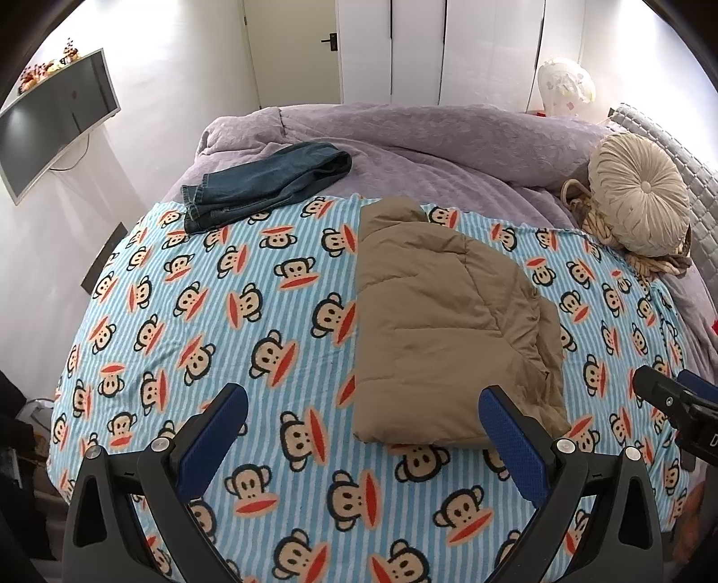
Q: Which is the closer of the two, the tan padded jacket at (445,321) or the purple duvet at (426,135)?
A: The tan padded jacket, it seems.
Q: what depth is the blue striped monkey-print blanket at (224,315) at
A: Roughly 45.8 centimeters from the viewpoint.
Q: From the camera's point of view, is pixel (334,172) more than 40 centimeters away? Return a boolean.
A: True
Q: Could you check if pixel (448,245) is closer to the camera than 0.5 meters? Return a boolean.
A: True
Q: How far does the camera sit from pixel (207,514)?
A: It's 27.1 centimeters away.
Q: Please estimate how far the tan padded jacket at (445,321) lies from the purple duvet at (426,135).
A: About 70.2 centimeters apart.
